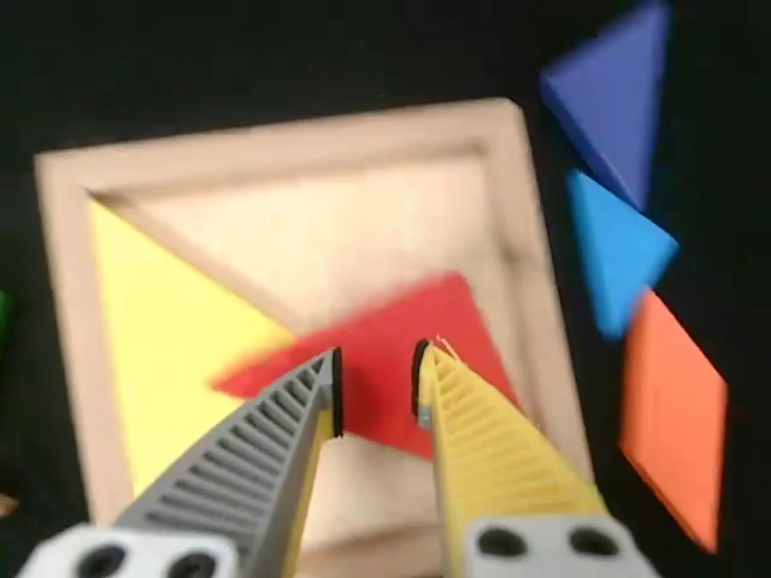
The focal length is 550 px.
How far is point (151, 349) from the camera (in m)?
0.136
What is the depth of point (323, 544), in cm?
13.9
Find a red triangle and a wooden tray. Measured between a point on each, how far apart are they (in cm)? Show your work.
Red triangle: at (378, 337), depth ≈ 14.6 cm
Wooden tray: at (311, 217), depth ≈ 14.7 cm
Offset across the image ≈ 3.7 cm
Depth offset = 14.7 - 14.6 = 0.1 cm
Total distance = sqrt(offset across the image^2 + depth offset^2) = sqrt(3.7^2 + 0.1^2) = 3.7 cm
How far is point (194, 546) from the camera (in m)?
0.070
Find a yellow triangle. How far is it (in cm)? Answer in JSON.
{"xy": [177, 328], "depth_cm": 13.8}
